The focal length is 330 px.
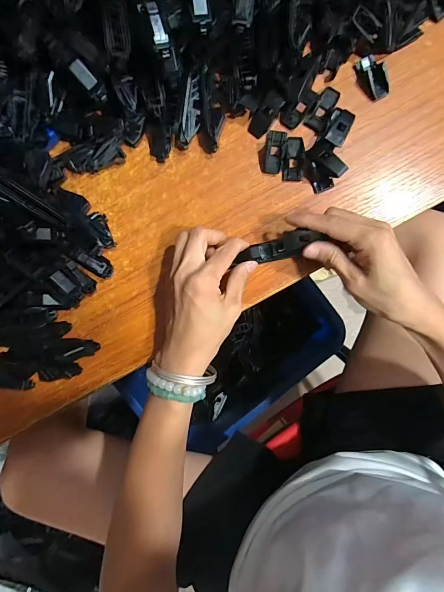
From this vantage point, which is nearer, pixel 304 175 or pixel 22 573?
pixel 304 175

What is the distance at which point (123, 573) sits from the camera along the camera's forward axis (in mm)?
266

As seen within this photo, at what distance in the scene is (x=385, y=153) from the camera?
12.72 inches

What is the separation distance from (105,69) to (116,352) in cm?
24.7

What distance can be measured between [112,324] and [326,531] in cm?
25.8

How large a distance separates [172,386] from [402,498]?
204 mm

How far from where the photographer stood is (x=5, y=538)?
0.669 meters

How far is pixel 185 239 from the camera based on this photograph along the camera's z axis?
0.297m

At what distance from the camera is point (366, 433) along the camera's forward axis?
17.32 inches

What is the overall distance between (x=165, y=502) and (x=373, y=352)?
0.296 meters

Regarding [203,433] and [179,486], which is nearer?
[179,486]

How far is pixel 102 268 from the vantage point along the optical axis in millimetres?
327

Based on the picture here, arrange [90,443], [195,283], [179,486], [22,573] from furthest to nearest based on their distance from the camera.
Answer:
1. [22,573]
2. [90,443]
3. [179,486]
4. [195,283]

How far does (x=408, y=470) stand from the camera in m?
0.348

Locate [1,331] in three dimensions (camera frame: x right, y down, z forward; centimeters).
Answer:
(-20.8, 3.4, 32.6)

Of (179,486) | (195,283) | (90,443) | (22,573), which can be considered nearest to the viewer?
(195,283)

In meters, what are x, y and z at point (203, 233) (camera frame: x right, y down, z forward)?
(-0.015, -0.054, 0.291)

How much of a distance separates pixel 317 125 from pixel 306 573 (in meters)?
0.365

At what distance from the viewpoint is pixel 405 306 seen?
26.2 centimetres

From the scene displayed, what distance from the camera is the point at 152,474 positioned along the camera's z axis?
284 mm

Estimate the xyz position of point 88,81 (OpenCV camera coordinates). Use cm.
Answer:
(-10.4, -16.8, 26.9)

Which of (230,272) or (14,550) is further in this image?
(14,550)

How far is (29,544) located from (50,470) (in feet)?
1.536
